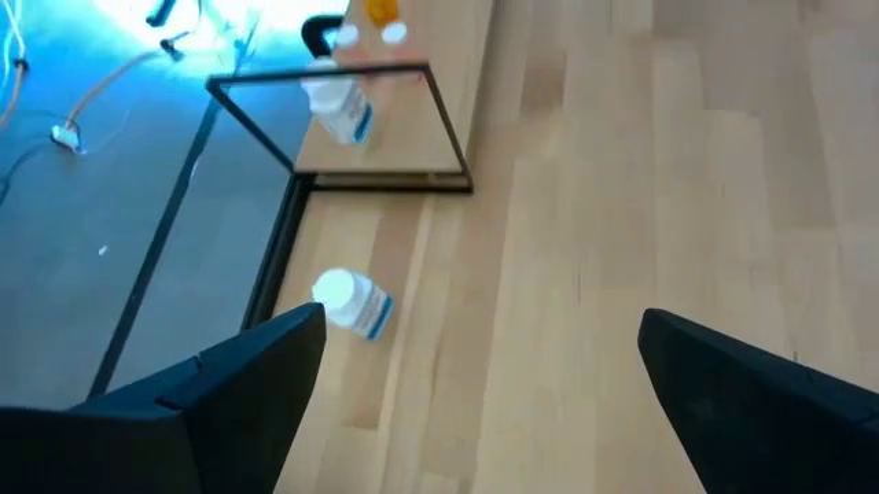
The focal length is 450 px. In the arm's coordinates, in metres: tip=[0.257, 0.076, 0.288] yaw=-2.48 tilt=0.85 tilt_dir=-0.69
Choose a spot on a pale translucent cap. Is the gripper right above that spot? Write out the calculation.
Pale translucent cap: at (334, 286)
Going straight down, the gripper lands at: (545, 435)
Offset right in the picture ≈ -0.160 m
Offset up in the picture ≈ 0.116 m
Picture right, in the arm's axes = (cos(yaw), sin(yaw)) = (cos(-2.48), sin(-2.48)) = (-0.789, -0.614)
Picture up, in the arm's axes = (-sin(yaw), cos(yaw)) = (0.614, -0.789)
Move = offset right × picture right + offset up × picture up = -0.160 × (-0.789, -0.614) + 0.116 × (0.614, -0.789) = (0.197, 0.007) m
Target = tip + move = (0.257, 0.076) + (0.197, 0.007) = (0.454, 0.083) m
Length of the move = √(0.197² + 0.007²) = 0.197 m
Lined up (within 0.02 m)? 0.197 ≥ 0.02, so no
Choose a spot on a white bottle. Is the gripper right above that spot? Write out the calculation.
White bottle: at (359, 303)
Going straight down, the gripper lands at: (545, 435)
Offset right in the picture ≈ -0.145 m
Offset up in the picture ≈ 0.105 m
Picture right, in the arm's axes = (cos(yaw), sin(yaw)) = (cos(-2.48), sin(-2.48)) = (-0.789, -0.614)
Picture up, in the arm's axes = (-sin(yaw), cos(yaw)) = (0.614, -0.789)
Move = offset right × picture right + offset up × picture up = -0.145 × (-0.789, -0.614) + 0.105 × (0.614, -0.789) = (0.179, 0.006) m
Target = tip + move = (0.257, 0.076) + (0.179, 0.006) = (0.436, 0.082) m
Length of the move = √(0.179² + 0.006²) = 0.179 m
Lined up (within 0.02 m)? 0.179 ≥ 0.02, so no
